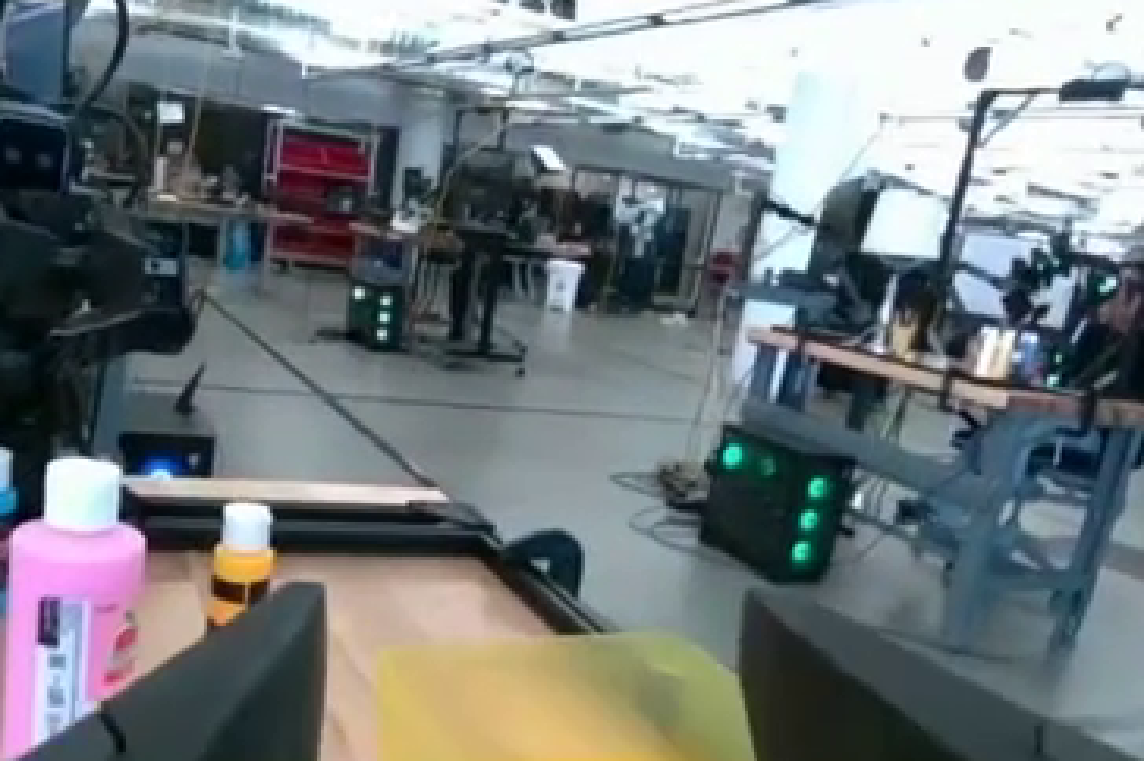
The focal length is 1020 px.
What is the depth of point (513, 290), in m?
6.313
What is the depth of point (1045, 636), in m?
3.461
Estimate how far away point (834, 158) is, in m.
4.815
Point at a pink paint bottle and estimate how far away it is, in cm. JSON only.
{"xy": [80, 551], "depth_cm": 37.8}
